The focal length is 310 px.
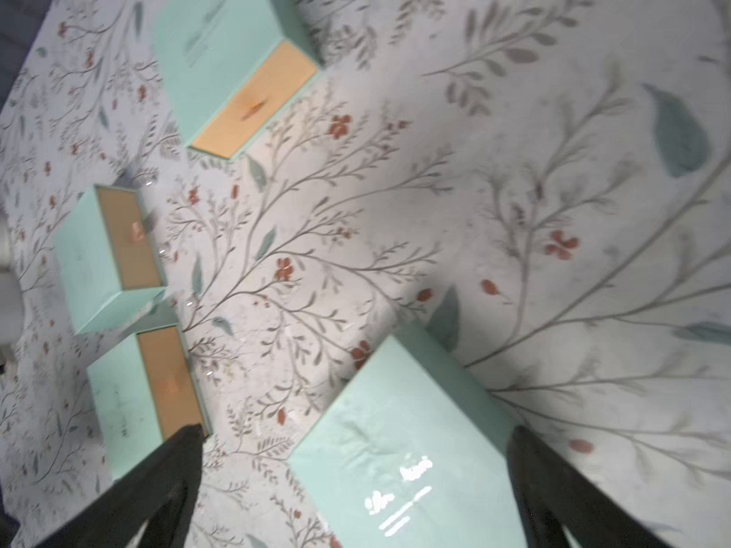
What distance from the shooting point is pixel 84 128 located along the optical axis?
0.315 meters

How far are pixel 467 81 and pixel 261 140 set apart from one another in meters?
0.134

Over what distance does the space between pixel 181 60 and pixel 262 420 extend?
0.228 meters

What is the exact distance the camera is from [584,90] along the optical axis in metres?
0.127

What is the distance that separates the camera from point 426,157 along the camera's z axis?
0.158 meters

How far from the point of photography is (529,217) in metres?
0.139

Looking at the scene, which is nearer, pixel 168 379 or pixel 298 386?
pixel 298 386

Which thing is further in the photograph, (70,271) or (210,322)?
(70,271)

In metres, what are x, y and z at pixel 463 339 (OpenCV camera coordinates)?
(0.048, 0.030, 0.154)

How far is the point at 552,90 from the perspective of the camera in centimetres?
13.2

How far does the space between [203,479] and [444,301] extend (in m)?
0.119

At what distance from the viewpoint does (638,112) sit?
0.395 feet

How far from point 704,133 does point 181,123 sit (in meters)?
0.251

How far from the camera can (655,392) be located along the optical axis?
0.403 ft

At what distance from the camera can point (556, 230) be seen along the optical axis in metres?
0.135

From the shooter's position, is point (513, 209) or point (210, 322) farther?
point (210, 322)

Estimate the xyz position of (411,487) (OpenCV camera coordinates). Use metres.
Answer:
(0.019, 0.084, 0.131)

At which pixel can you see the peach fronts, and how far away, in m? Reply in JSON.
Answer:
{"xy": [170, 379], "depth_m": 0.235}
